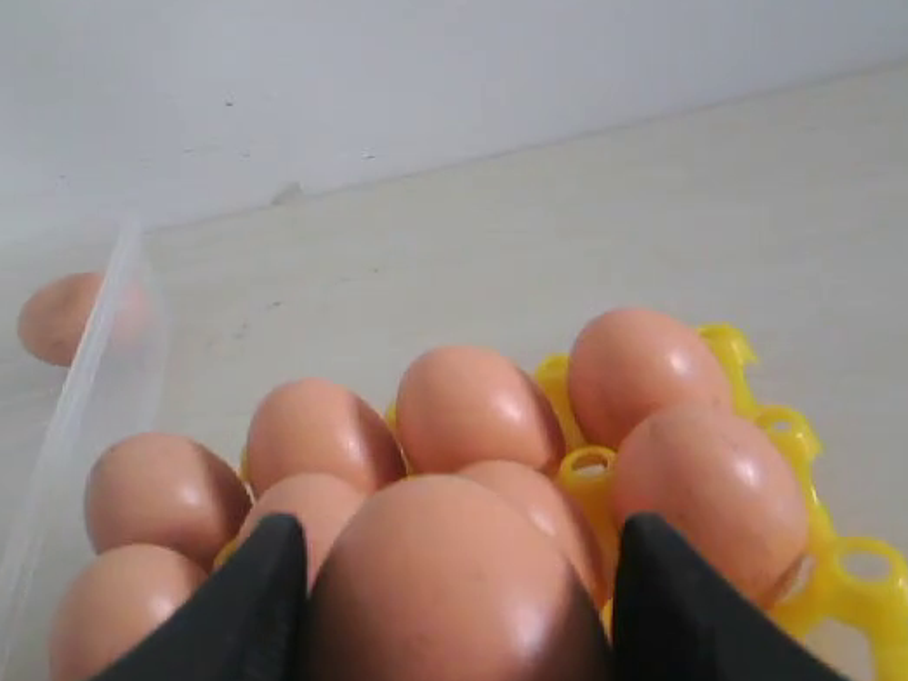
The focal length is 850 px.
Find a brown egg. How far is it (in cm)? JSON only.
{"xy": [455, 662], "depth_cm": 9.3}
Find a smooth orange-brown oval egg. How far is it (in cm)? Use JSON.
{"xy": [698, 466], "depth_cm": 19.0}
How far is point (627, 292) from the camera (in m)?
0.374
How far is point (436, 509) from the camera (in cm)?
10.6
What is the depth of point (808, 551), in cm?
19.5
